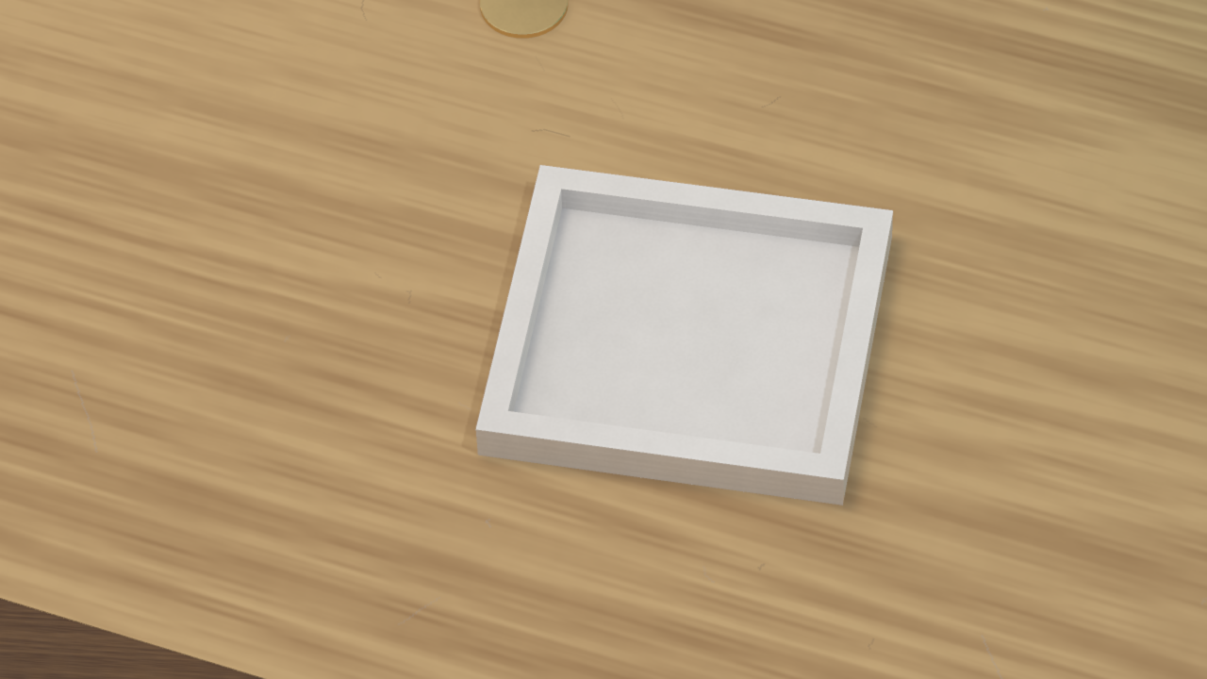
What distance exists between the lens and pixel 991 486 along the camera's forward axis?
43.89 inches

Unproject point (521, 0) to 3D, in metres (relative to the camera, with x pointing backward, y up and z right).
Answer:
(-1.208, 0.091, -0.022)

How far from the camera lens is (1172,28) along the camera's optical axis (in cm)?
120.0

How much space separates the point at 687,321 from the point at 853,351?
45 millimetres

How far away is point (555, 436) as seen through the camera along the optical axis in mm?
1113

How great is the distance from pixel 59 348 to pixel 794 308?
18.6 centimetres

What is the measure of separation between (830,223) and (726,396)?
5.6 cm

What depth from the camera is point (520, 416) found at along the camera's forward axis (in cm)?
111.7

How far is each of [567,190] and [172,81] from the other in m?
0.116

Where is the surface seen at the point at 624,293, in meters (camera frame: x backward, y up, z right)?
(-1.149, 0.012, 0.005)

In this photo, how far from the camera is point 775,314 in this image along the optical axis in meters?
1.144

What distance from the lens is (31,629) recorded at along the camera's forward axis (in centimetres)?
212.0

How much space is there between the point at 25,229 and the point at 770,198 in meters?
0.193

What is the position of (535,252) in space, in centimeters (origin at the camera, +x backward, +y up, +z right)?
(-114.7, 2.2, -1.7)

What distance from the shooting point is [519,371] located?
112.8 cm

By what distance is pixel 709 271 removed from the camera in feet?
3.780

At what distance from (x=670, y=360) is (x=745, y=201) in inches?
1.92

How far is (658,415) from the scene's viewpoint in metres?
1.126
